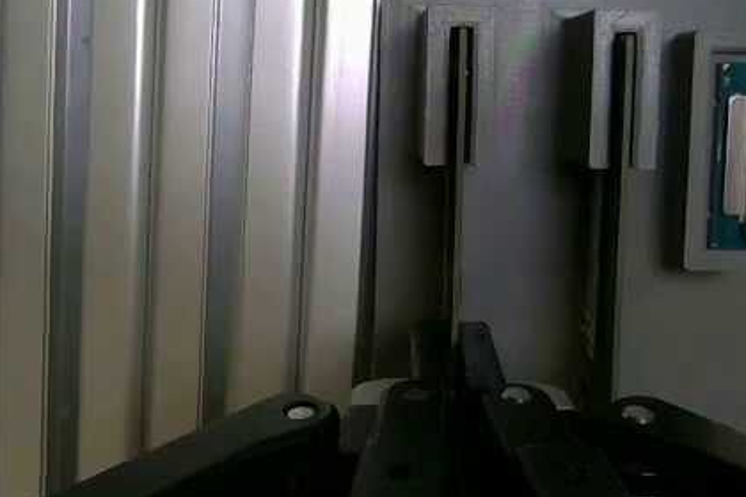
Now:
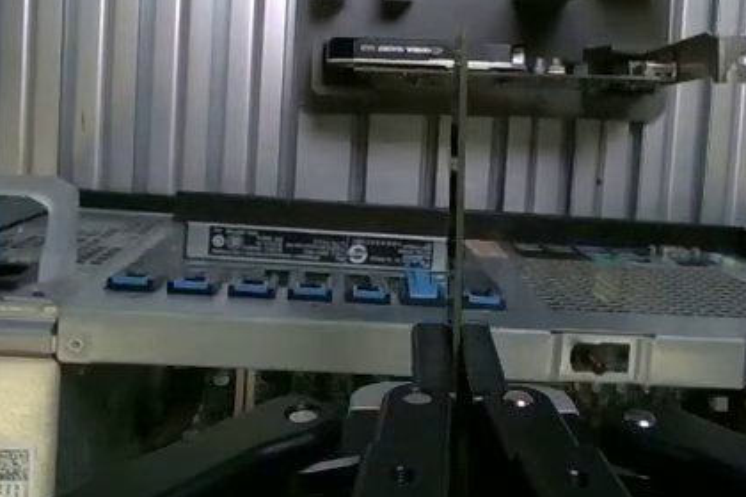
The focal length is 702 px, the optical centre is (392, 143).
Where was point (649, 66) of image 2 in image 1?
out of view
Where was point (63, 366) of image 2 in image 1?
out of view
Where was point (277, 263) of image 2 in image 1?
out of view
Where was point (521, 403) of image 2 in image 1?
on the gripper
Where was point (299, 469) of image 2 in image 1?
on the gripper
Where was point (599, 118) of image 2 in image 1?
out of view
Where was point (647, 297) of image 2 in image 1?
out of view
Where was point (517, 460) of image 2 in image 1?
on the gripper
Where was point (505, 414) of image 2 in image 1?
on the gripper
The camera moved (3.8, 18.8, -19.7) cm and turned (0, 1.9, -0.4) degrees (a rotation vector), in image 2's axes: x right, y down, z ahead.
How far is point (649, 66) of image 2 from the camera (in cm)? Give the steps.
Same point in image 1: out of view, so can't triangulate
Depth by eye ~ 31.5 cm
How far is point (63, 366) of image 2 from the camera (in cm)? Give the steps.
Same point in image 1: out of view, so can't triangulate
Depth by eye ~ 22.2 cm
